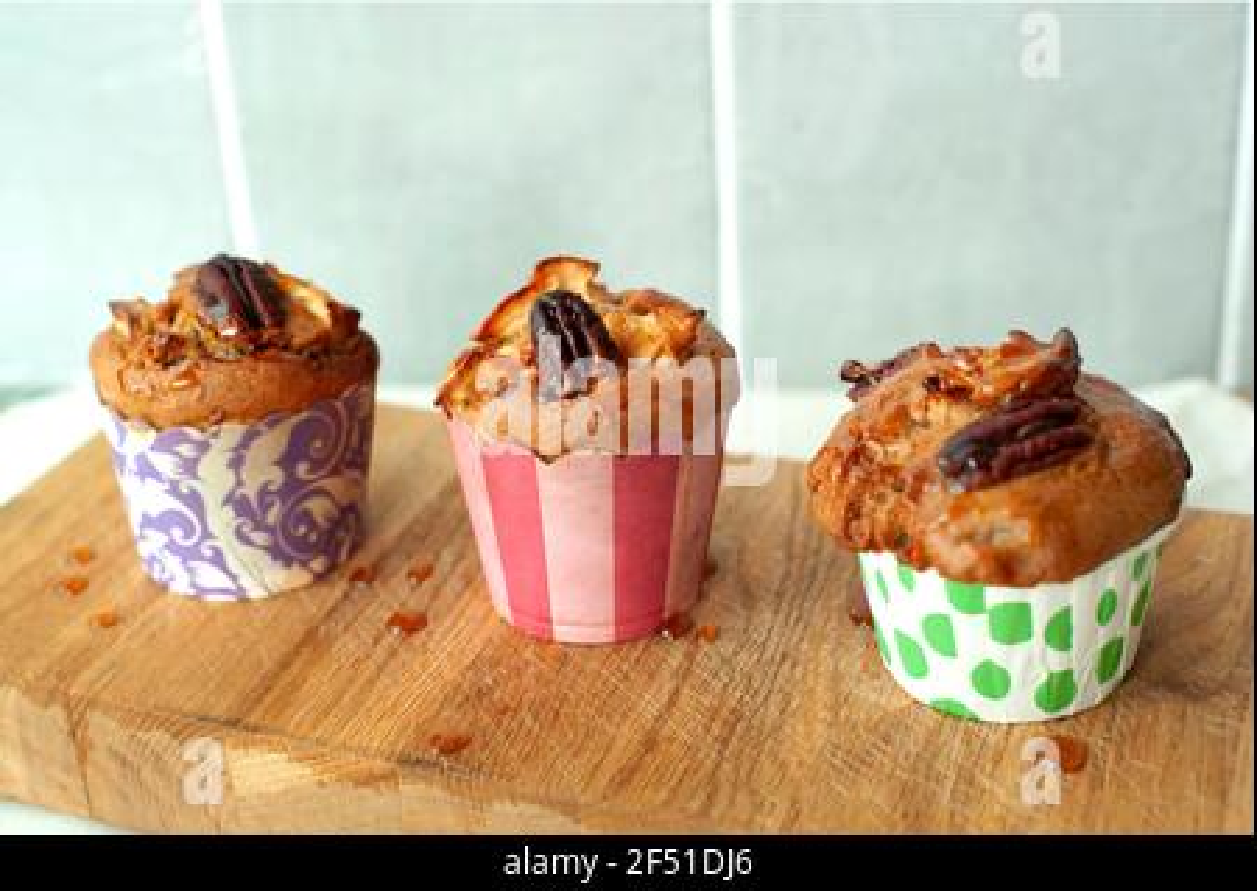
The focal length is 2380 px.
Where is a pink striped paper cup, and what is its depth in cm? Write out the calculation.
Pixel: (587, 537)
Endpoints: (467, 509), (705, 557)
Size in the image = √((705 - 467)² + (557 - 509)²) = 243 px
True size ≈ 5.5 cm
Depth = focal length × true size / size in the image = 2380 × 5.5 / 243 = 53.9 cm
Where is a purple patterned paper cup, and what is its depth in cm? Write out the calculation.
Pixel: (247, 498)
Endpoints: (132, 520), (364, 473)
Size in the image = √((364 - 132)² + (520 - 473)²) = 237 px
True size ≈ 5.6 cm
Depth = focal length × true size / size in the image = 2380 × 5.6 / 237 = 56.2 cm
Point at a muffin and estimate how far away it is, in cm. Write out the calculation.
Pixel: (590, 453)
Endpoints: (587, 261), (593, 641)
Size in the image = √((593 - 587)² + (641 - 261)²) = 380 px
True size ≈ 8.4 cm
Depth = focal length × true size / size in the image = 2380 × 8.4 / 380 = 52.6 cm
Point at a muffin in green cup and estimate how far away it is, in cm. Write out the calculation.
Pixel: (1001, 523)
Endpoints: (939, 347), (1062, 716)
Size in the image = √((1062 - 939)² + (716 - 347)²) = 389 px
True size ≈ 8.0 cm
Depth = focal length × true size / size in the image = 2380 × 8.0 / 389 = 48.9 cm
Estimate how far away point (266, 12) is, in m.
0.636
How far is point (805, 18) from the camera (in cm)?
61.7
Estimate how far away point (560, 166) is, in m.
0.652
